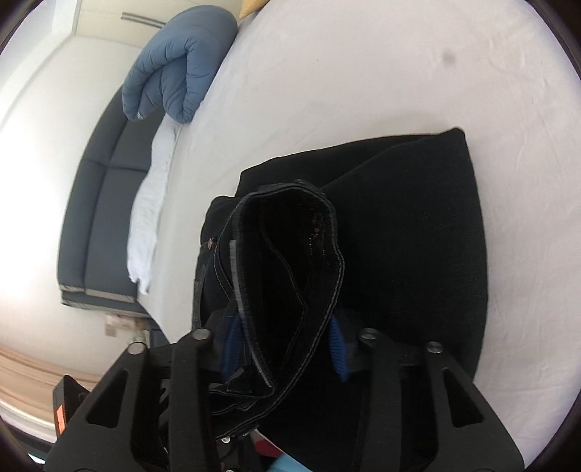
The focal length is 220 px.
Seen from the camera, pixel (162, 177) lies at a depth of 107.1 centimeters.
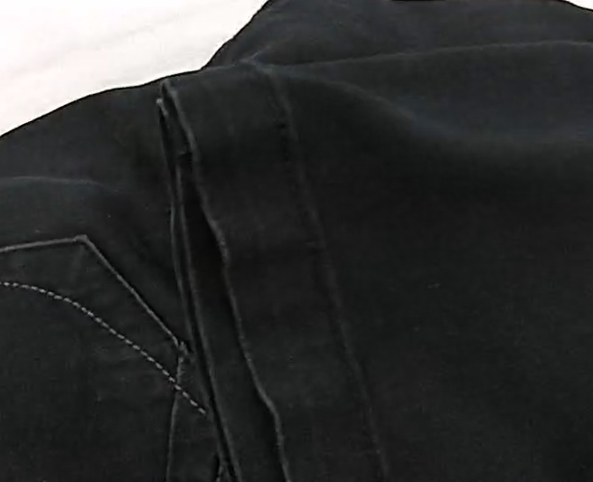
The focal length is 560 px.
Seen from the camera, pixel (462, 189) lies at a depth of 13.6 centimeters.
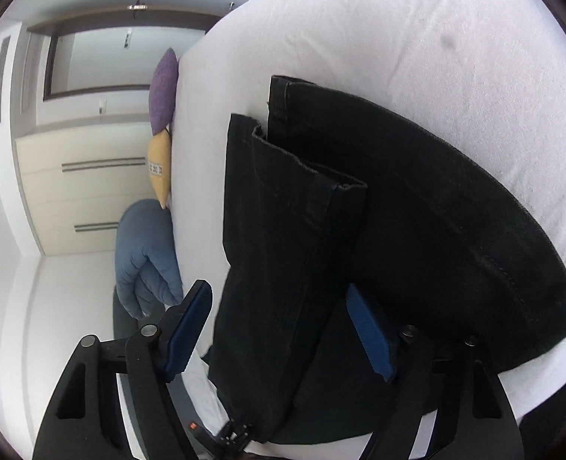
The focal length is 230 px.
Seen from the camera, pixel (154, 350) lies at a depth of 6.3 centimeters.
